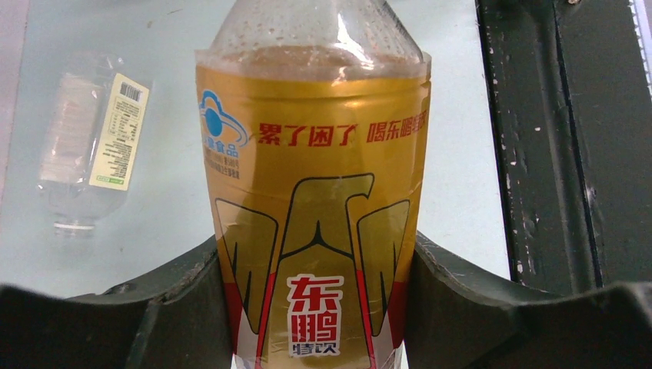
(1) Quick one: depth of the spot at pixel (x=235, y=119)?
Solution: 7.0 centimeters
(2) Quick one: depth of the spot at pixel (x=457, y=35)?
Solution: 34.4 centimeters
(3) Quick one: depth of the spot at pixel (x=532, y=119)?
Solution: 30.7 centimeters
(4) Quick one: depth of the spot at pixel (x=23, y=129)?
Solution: 52.9 centimeters
